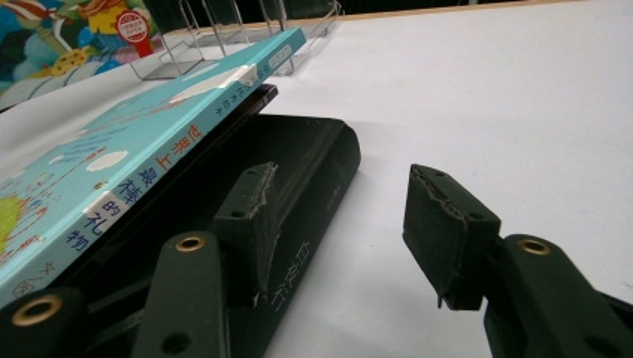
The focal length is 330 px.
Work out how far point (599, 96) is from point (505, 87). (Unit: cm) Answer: 5.6cm.
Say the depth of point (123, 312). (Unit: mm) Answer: 65mm.
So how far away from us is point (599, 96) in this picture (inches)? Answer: 8.4in.
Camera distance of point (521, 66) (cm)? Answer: 25.9cm.
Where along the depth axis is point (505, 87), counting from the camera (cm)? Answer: 24.3cm.
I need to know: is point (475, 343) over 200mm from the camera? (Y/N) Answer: N.
